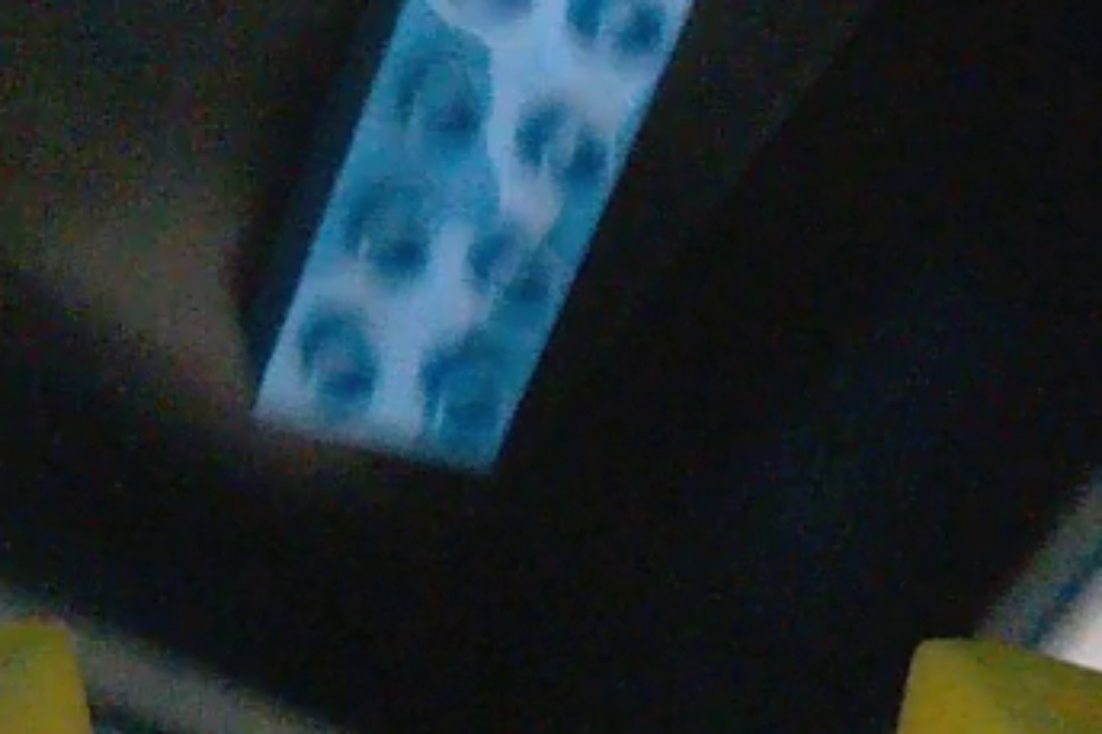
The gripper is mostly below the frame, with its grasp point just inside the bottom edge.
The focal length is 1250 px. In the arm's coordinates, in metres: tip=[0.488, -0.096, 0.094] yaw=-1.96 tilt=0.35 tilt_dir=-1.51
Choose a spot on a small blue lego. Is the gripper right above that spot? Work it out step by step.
Small blue lego: pixel (526, 20)
Where the gripper would land: (333, 379)
Gap right in the picture ≈ 0.023 m
Gap up in the picture ≈ 0.041 m
Picture right, in the arm's axes = (cos(yaw), sin(yaw)) = (cos(-1.96), sin(-1.96)) = (-0.379, -0.925)
Picture up, in the arm's axes = (-sin(yaw), cos(yaw)) = (0.925, -0.379)
Move = gap right × picture right + gap up × picture up = 0.023 × (-0.379, -0.925) + 0.041 × (0.925, -0.379) = (0.029, -0.037) m
New position = tip + move = (0.488, -0.096) + (0.029, -0.037) = (0.517, -0.133) m
Length of the move = √(0.029² + (-0.037)²) = 0.047 m
Lined up (within 0.02 m)? 0.047 ≥ 0.02, so no
